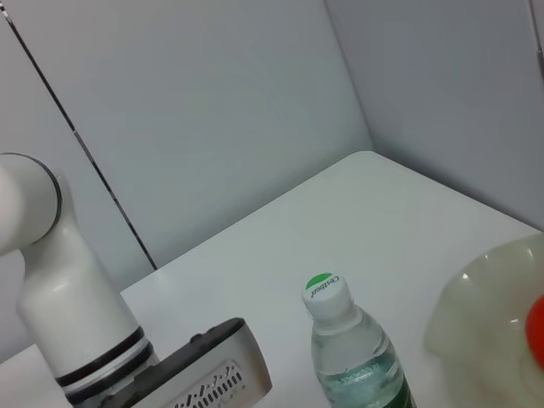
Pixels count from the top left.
**How far off is the surface at [316, 354] from the plate at [477, 339]? No need to be exact.**
about 17 cm

**What's the depth of the plate at [477, 339] in this frame? No need to be exact.**
about 59 cm

**Tell me how far it is between the bottle at [354, 373] and the surface at [174, 209]. No need to be exact.**
about 49 cm

